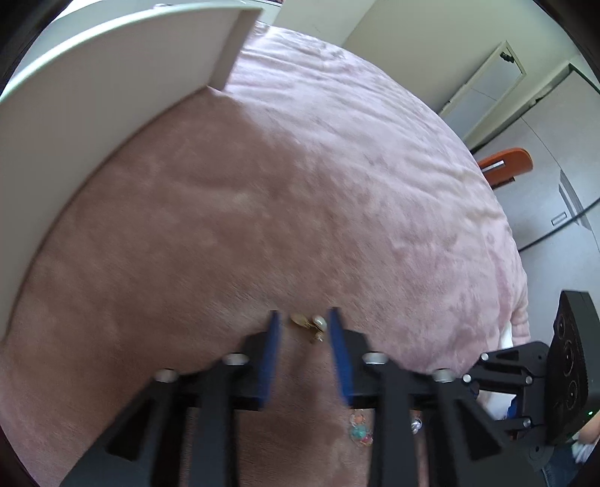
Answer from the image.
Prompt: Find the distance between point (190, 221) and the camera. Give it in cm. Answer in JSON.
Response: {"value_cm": 12}

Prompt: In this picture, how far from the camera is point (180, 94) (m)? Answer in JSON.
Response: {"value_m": 0.14}

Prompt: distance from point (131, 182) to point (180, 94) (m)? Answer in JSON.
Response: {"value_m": 0.10}

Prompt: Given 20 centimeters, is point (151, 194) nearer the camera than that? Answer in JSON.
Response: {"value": true}

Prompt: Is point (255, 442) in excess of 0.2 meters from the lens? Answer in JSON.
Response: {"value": false}

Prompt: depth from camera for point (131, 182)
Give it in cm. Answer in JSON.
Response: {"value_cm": 11}

